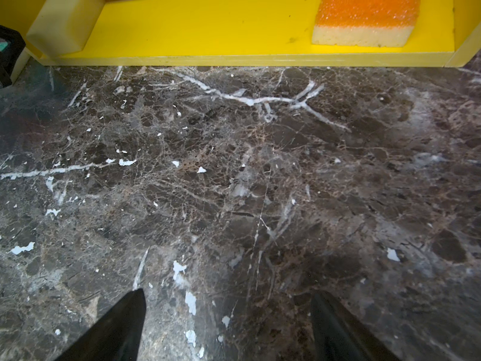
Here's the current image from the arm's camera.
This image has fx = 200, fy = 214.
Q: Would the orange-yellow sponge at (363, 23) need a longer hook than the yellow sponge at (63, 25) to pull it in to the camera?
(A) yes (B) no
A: B
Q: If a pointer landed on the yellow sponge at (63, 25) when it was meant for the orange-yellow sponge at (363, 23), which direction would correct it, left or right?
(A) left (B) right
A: B
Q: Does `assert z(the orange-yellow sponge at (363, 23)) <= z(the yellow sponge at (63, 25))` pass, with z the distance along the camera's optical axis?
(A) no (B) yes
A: B
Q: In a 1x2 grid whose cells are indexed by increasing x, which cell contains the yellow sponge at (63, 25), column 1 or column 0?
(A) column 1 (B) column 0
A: B
